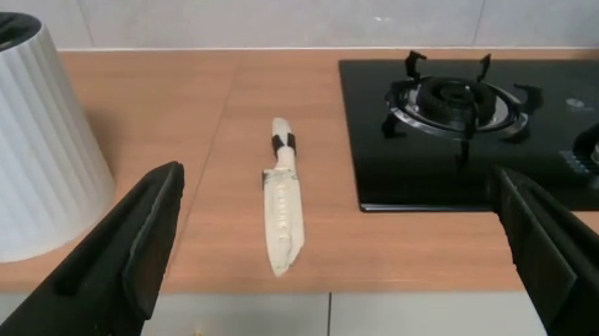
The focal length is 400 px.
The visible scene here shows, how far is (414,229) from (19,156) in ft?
1.297

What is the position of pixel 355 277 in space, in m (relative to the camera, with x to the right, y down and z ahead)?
(0.056, 0.110, 0.396)

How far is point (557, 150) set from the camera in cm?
56.0

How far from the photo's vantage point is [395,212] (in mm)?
463

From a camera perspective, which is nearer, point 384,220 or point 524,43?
point 384,220

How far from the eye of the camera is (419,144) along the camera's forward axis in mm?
571

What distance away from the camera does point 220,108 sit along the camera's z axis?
0.657 metres

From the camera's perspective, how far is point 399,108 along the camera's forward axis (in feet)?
2.105

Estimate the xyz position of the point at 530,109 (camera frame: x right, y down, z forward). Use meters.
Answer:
(0.379, -0.095, 0.647)

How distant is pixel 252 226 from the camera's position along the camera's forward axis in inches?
17.59

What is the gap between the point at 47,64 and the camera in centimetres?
36.8

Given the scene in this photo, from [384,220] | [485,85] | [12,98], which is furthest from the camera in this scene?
[485,85]

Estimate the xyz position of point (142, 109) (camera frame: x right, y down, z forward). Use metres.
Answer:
(-0.251, -0.093, 0.654)

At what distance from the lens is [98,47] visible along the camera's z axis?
88.7cm

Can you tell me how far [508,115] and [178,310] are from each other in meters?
0.560

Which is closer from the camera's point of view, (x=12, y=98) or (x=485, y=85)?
(x=12, y=98)

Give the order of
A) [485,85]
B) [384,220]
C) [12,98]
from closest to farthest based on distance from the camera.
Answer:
1. [12,98]
2. [384,220]
3. [485,85]

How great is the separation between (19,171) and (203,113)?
12.19 inches

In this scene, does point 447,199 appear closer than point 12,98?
No

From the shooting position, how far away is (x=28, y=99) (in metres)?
0.354

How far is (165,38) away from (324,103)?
1.389 feet

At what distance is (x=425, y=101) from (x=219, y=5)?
1.538ft

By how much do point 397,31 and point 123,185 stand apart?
647mm
